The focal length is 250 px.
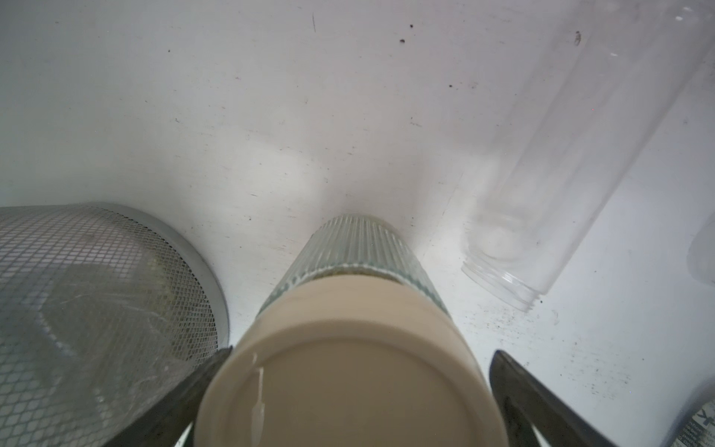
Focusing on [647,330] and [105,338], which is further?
[647,330]

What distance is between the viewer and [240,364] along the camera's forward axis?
0.193 feet

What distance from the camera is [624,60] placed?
0.597 feet

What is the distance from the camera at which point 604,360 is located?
0.746 feet

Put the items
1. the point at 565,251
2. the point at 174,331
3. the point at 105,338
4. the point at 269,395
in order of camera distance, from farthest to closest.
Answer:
the point at 565,251, the point at 174,331, the point at 105,338, the point at 269,395

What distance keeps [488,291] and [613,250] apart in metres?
0.107

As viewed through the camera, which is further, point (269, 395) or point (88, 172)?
point (88, 172)

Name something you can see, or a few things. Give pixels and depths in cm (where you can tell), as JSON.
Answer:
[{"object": "ribbed jar", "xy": [356, 248]}, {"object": "clear jar", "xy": [561, 162]}, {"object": "lined bin", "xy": [97, 289], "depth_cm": 12.9}]

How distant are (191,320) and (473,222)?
0.219 m

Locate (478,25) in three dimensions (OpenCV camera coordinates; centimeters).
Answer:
(8.3, -13.0, 17.7)

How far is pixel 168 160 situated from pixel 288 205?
0.097 meters

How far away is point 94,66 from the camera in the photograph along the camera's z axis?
7.09 inches

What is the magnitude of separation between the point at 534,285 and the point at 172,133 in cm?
31.2

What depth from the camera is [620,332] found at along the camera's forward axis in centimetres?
22.2

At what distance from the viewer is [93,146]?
190mm

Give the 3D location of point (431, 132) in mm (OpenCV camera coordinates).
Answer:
(54, -63, 190)

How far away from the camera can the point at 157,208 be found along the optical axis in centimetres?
19.9

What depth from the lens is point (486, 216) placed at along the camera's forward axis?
202 millimetres
